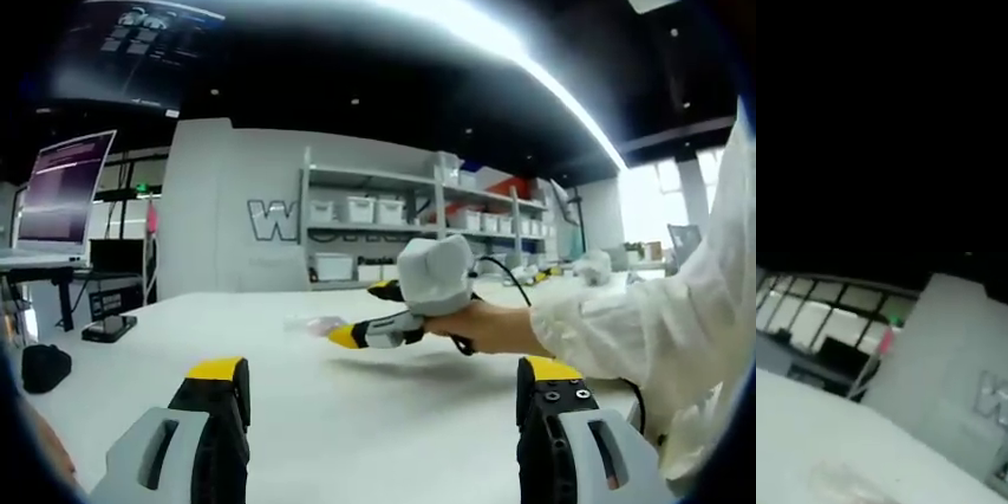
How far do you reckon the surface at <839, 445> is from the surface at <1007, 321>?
2.81 meters

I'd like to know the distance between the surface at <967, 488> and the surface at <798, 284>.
5.43 meters

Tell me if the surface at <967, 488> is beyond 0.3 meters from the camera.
Yep

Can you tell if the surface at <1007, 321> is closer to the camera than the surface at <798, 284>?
Yep

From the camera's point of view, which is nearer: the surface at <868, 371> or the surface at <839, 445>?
The surface at <839, 445>

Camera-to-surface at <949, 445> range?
2.38 meters

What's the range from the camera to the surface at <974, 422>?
2.35 meters

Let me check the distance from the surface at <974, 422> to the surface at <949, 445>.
0.36 meters

